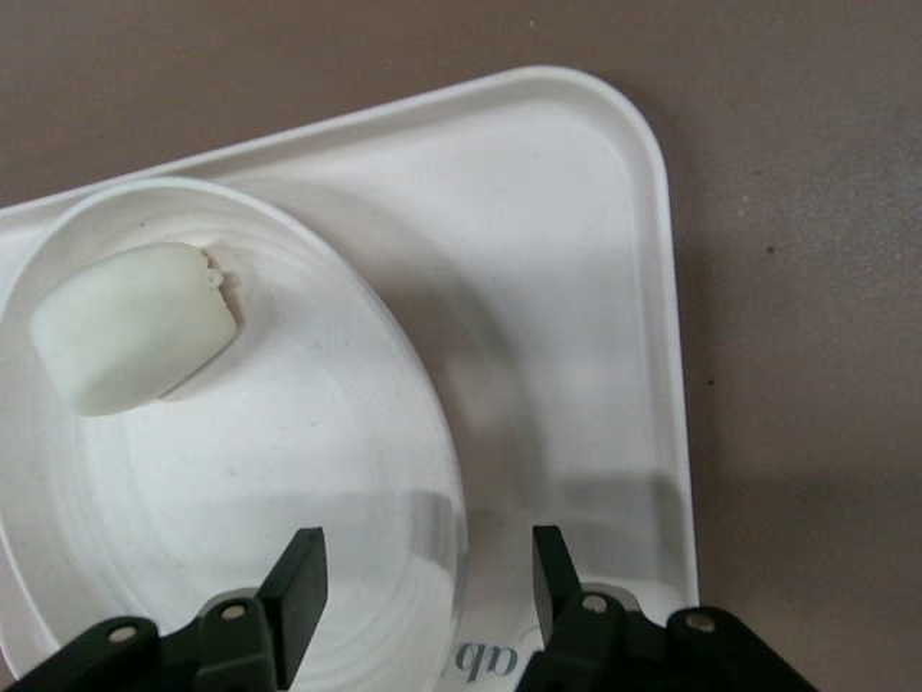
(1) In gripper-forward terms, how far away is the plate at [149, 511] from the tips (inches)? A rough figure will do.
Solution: 2 in
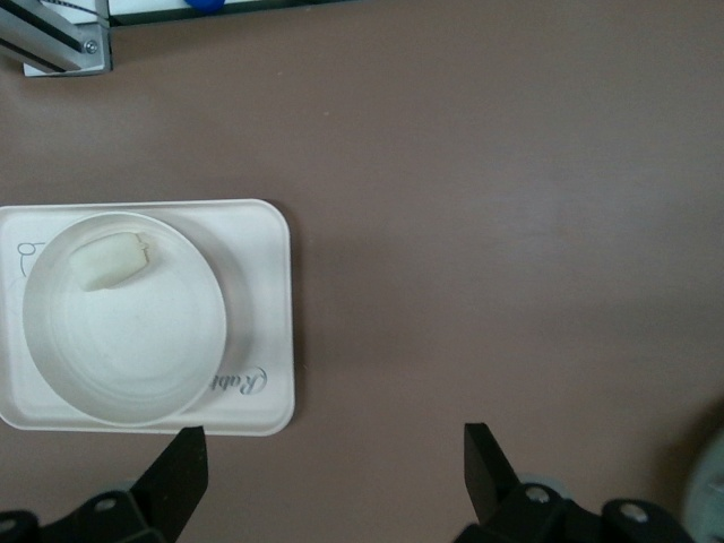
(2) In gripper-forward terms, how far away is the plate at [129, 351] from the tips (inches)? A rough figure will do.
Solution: 10 in
